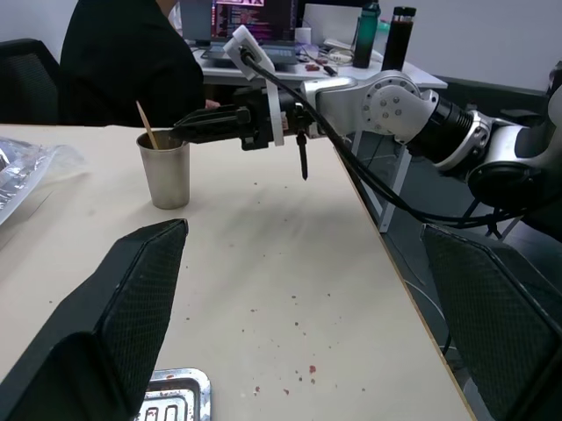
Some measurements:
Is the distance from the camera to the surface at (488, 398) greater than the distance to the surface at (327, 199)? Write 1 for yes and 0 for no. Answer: 0
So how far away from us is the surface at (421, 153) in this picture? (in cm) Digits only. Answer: 36.3
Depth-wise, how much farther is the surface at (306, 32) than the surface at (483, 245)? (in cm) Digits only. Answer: 116.0
